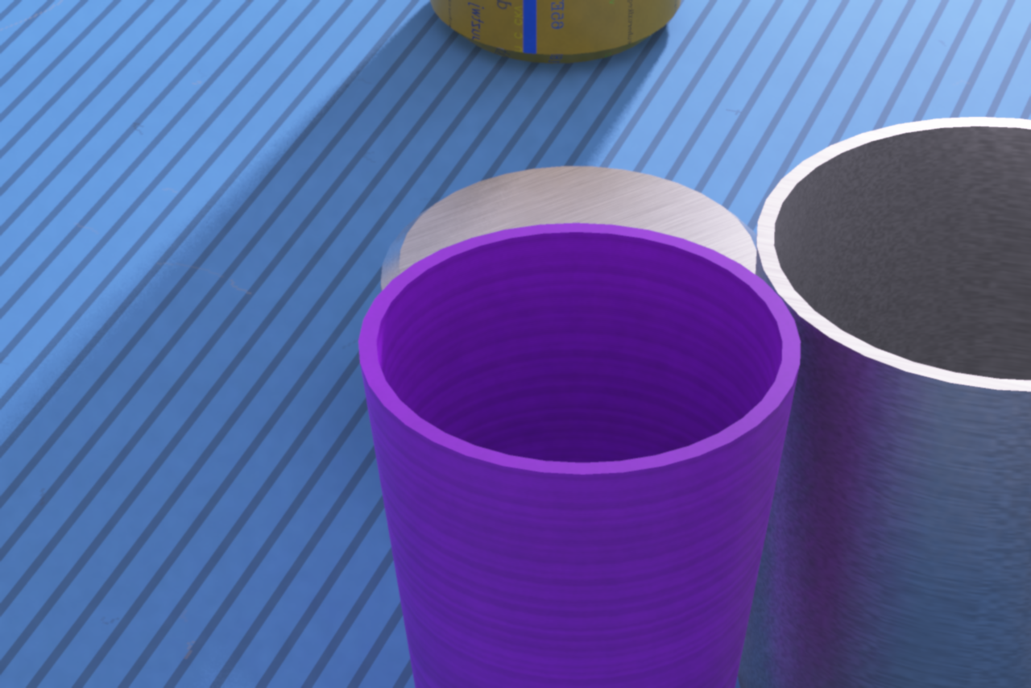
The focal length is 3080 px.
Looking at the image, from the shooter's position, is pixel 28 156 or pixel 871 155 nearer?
pixel 871 155

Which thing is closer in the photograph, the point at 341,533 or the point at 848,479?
the point at 848,479

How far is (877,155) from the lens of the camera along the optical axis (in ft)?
1.90

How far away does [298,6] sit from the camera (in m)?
0.82

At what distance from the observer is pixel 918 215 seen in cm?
59.2

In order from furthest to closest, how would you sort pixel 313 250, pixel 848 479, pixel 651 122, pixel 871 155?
pixel 651 122 > pixel 313 250 > pixel 871 155 > pixel 848 479

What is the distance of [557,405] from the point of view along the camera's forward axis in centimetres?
56.0

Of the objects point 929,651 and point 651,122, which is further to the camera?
point 651,122

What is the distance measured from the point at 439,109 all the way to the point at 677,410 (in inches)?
9.54

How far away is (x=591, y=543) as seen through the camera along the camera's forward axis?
49.5 cm

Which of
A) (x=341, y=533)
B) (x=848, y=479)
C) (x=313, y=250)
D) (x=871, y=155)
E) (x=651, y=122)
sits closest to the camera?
(x=848, y=479)

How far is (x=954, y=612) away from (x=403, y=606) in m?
0.10

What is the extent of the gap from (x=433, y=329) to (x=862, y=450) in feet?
0.26

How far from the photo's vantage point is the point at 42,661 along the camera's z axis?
1.981 feet

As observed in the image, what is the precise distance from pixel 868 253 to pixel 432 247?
11.1cm

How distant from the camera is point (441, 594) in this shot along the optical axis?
0.52 metres

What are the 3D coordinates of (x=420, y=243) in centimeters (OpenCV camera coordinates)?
(-2.1, -2.2, 66.4)

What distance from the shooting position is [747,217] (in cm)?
73.8

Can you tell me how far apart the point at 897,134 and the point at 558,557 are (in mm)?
128

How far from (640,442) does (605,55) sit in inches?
10.08

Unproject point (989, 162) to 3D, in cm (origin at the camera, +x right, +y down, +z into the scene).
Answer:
(9.0, -3.5, 58.7)

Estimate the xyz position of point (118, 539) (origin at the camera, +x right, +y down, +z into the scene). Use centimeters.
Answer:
(-8.2, 4.0, 63.6)

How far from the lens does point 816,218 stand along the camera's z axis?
1.894ft
